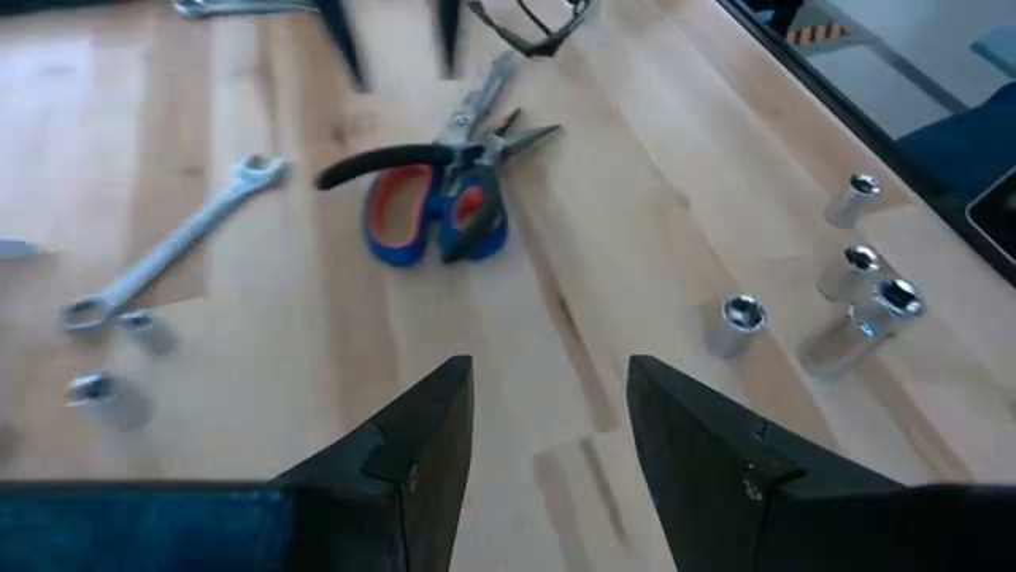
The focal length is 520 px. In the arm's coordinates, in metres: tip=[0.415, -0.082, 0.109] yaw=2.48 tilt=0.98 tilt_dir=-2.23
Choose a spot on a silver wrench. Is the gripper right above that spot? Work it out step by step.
Silver wrench: at (175, 247)
Going straight down, the gripper lands at: (542, 515)
Error right in the image: about -0.193 m
Error up in the image: about 0.132 m
Image right, in the arm's axes = (cos(yaw), sin(yaw)) = (cos(2.48), sin(2.48)) = (-0.789, 0.614)
Image up, in the arm's axes = (-sin(yaw), cos(yaw)) = (-0.614, -0.789)
Move = error right * image right + error up * image up = -0.193 * (-0.789, 0.614) + 0.132 * (-0.614, -0.789) = (0.071, -0.223) m
Goal = tip + move = (0.415, -0.082) + (0.071, -0.223) = (0.486, -0.305) m
Length of the move = sqrt(0.071^2 + (-0.223)^2) = 0.234 m
Lined up (within 0.02 m)? 0.234 >= 0.02, so no
